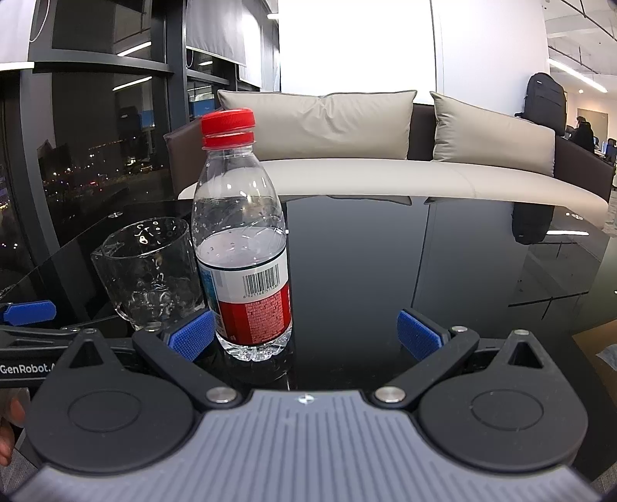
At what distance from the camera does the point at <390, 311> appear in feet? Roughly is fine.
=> approx. 1 ft
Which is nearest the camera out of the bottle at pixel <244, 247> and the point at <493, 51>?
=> the bottle at pixel <244, 247>
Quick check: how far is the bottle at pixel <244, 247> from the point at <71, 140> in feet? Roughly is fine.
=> approx. 6 ft
